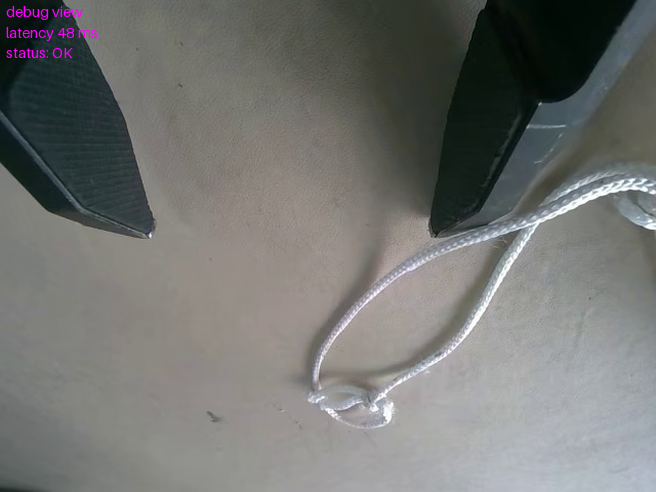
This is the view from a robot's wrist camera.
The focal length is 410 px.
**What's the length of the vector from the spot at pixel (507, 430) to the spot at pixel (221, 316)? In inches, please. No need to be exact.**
5 inches

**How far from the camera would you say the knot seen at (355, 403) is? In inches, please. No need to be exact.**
6 inches

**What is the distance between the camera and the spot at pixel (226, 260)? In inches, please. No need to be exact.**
5 inches

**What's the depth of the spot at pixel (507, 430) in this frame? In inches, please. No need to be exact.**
6 inches

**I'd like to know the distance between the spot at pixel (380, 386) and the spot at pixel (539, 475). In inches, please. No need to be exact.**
4 inches

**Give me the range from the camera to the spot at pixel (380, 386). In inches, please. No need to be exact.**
6 inches

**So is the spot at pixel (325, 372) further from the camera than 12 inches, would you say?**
No

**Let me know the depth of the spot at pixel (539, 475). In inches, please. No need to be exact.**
7 inches

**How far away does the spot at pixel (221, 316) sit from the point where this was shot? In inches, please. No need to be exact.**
6 inches

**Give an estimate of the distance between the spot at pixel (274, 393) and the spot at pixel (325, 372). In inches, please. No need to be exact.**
1 inch

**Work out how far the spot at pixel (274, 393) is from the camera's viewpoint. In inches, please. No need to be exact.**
7 inches

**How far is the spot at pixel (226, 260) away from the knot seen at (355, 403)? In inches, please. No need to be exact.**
3 inches

